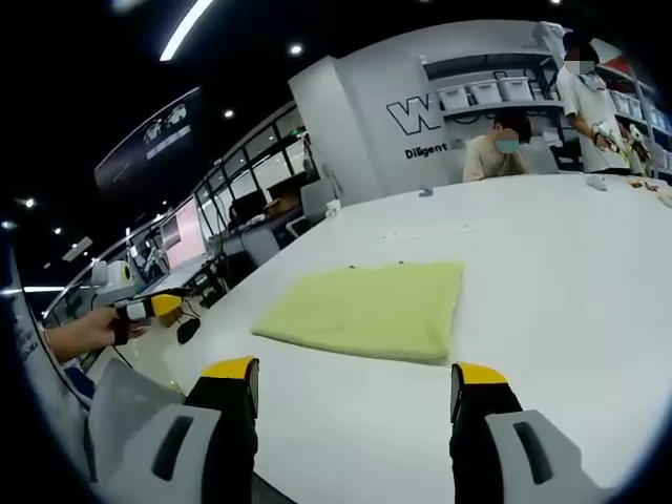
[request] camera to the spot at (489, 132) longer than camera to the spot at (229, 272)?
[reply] No
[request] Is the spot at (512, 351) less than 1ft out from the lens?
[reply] Yes
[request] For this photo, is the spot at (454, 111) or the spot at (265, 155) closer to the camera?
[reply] The spot at (454, 111)
